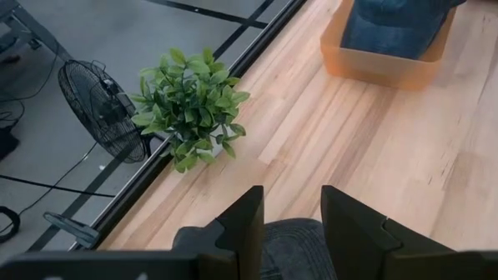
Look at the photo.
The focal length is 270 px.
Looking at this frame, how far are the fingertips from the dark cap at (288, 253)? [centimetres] 21.8 cm in a straight line.
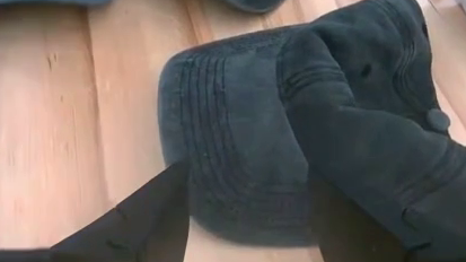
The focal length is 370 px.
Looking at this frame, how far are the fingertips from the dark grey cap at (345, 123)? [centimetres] 11.5 cm in a straight line.
